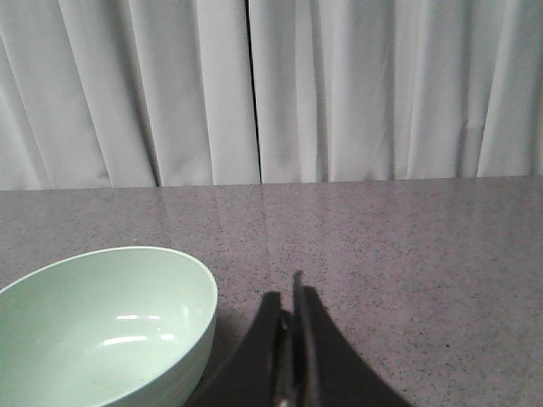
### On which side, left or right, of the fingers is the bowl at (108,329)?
Left.

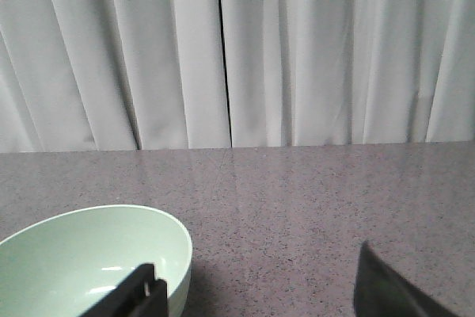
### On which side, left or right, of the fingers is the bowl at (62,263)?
Left.

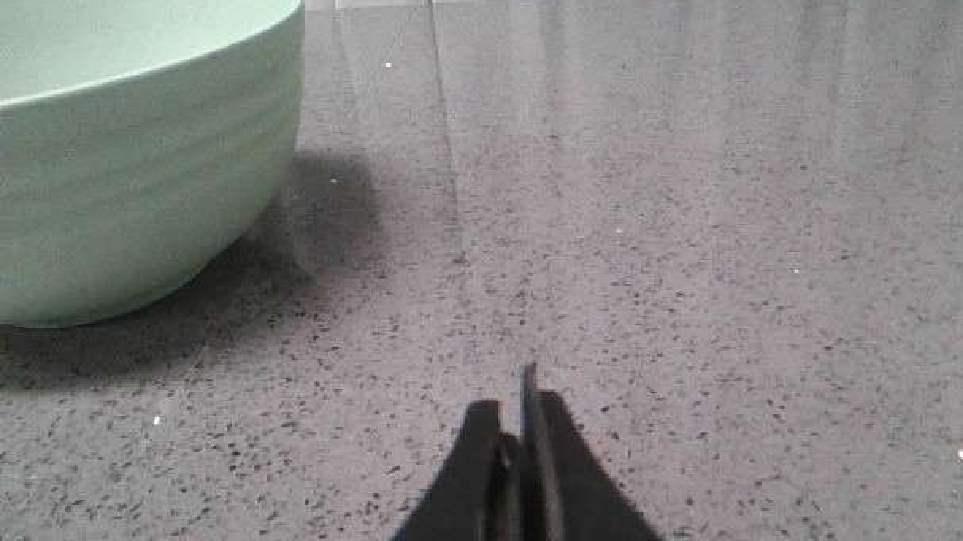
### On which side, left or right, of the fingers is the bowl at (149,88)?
Left.

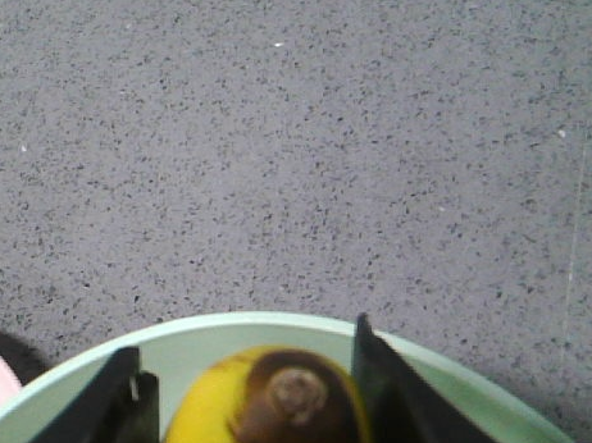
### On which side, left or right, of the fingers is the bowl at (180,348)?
Left.

